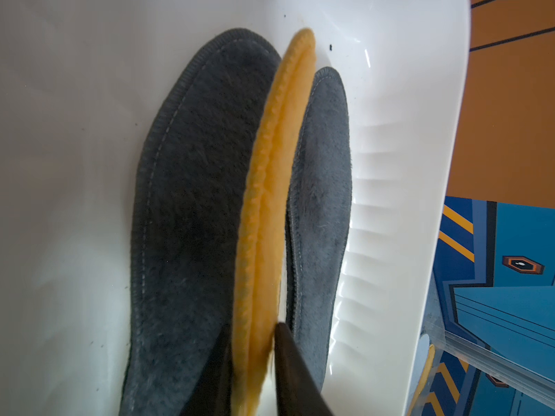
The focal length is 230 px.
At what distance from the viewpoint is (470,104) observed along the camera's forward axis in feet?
0.903

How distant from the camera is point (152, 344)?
3.97 inches

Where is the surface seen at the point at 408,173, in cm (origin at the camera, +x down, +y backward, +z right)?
(-2.7, -19.9, 10.5)

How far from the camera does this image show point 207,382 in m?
0.065

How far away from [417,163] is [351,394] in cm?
21.0

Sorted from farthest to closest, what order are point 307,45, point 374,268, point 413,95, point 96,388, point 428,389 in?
point 428,389
point 374,268
point 413,95
point 96,388
point 307,45

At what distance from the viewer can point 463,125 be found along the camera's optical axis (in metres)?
0.296

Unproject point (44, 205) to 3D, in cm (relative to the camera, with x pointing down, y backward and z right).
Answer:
(-0.1, -8.3, -9.1)

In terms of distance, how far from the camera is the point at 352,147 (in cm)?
21.6

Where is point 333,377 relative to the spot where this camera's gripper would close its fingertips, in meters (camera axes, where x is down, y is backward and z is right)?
(0.112, -0.150, 0.065)

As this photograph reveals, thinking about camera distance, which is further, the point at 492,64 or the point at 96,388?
the point at 492,64

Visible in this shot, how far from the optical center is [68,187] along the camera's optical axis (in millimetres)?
87

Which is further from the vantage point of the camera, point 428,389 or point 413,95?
point 428,389

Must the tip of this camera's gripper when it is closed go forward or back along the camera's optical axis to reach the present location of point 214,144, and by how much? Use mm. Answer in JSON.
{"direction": "forward", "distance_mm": 18}

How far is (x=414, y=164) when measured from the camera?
0.196 meters

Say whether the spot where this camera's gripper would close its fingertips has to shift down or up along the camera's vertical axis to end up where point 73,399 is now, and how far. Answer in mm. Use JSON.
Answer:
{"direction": "down", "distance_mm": 34}

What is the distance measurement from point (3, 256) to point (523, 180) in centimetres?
45.7

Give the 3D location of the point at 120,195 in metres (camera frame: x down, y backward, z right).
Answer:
(-0.006, -0.100, -0.072)

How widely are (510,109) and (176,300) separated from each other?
350 millimetres

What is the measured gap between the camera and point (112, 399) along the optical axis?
112 millimetres

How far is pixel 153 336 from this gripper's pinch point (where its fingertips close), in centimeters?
4.8

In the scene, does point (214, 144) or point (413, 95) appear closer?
point (214, 144)

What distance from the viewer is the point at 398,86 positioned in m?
0.197

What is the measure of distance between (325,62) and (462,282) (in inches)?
21.87

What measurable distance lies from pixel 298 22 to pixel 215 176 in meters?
0.115

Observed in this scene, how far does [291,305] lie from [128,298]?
10.3 centimetres

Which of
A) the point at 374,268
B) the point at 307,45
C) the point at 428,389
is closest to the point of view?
the point at 307,45
